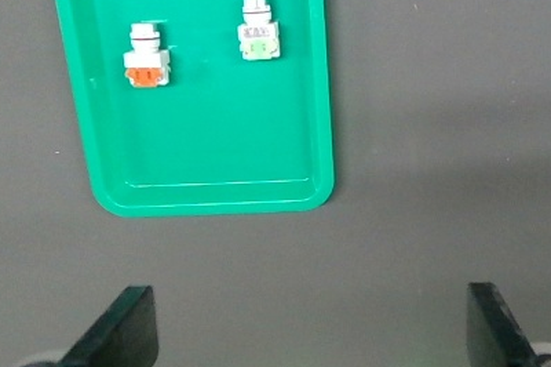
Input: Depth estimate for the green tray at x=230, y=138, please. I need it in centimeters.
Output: 58.7
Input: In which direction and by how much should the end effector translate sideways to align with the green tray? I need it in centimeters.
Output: 11.9 to the left
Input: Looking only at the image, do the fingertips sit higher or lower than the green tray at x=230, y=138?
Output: lower
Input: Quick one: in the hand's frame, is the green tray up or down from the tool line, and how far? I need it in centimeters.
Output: 0.2 up
